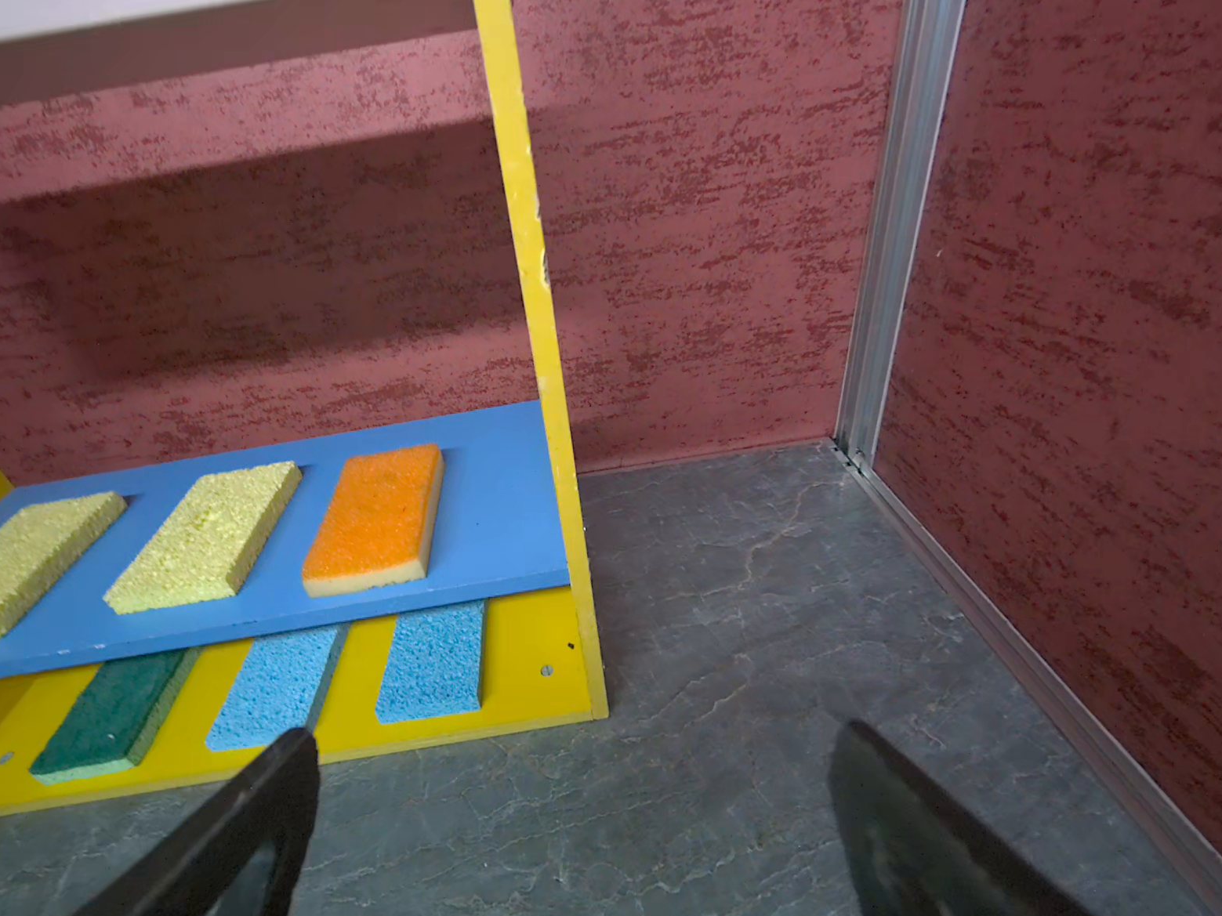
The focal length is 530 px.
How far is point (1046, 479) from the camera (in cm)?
39.3
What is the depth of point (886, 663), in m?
0.386
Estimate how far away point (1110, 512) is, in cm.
34.9
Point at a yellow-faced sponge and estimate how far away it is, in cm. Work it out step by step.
Pixel: (191, 566)
Edge pixels: (160, 607), (275, 464)
Span in pixels = √((275 − 160)² + (607 − 464)²) = 184 px
Actual span ≈ 11.9 cm
Distance = focal length × actual span ÷ span in pixels = 530 × 11.9 ÷ 184 = 34.3 cm
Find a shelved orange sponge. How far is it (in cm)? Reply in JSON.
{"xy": [374, 537], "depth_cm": 31.5}
